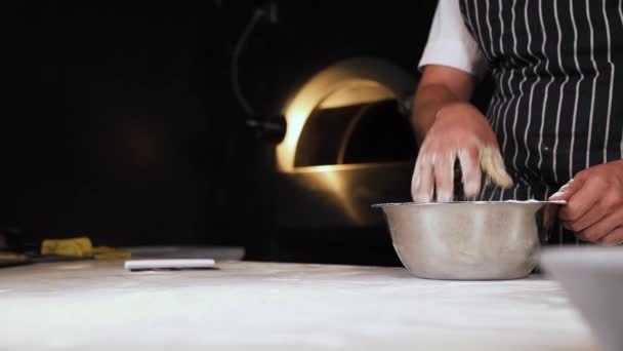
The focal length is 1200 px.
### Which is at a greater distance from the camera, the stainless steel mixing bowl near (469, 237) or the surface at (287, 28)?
surface at (287, 28)

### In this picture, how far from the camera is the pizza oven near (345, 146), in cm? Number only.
374.5

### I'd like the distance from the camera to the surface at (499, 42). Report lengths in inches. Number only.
100.3

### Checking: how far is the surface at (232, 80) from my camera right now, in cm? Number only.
409.8

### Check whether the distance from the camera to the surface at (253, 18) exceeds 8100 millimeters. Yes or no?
No

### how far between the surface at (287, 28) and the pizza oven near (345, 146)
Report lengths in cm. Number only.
50.9

